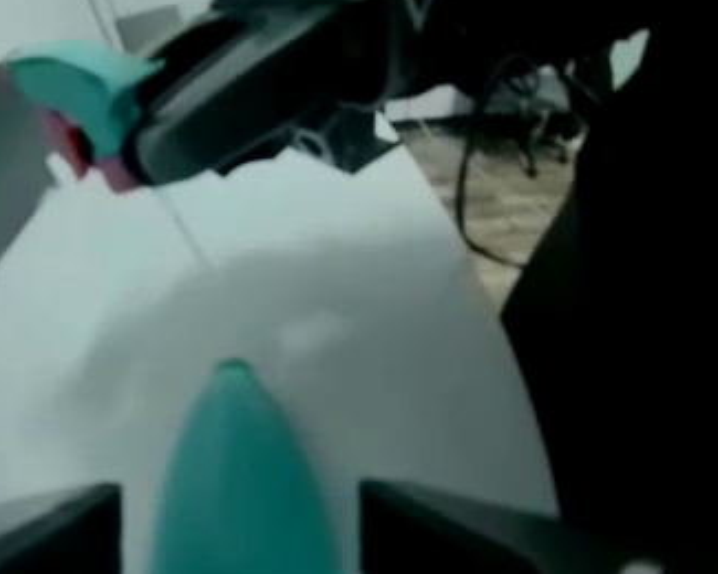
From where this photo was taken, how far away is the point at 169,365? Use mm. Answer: around 213 mm
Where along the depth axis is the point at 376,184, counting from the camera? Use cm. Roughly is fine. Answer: around 38 cm
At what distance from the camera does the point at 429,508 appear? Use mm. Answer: around 63 mm
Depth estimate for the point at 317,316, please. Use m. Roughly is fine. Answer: around 0.25 m
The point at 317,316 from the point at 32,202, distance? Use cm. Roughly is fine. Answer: around 52 cm
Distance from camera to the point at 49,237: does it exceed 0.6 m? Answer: no
